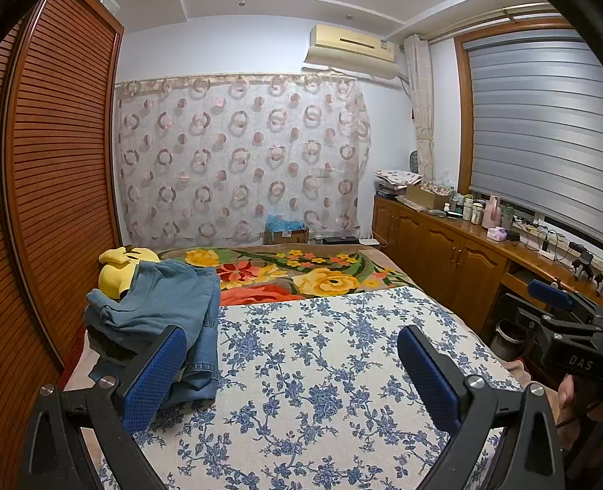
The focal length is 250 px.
> What's the camera's distance to the yellow plush toy located at (117, 270) in cm?
80.6 centimeters.
> For this image, determine the depth of the surface at (242, 167). (in cm)
196.8 centimeters.
> What's the camera's distance to the surface at (100, 384) in cm?
5.5 centimeters.
> I want to know how far the surface at (156, 183) is from the camera. (in cm)
180.9 centimeters.
> Camera-to-surface at (358, 456) range in cm?
21.3 centimeters.
> Estimate the camera's range to the surface at (264, 198). (in cm)
209.3 centimeters.
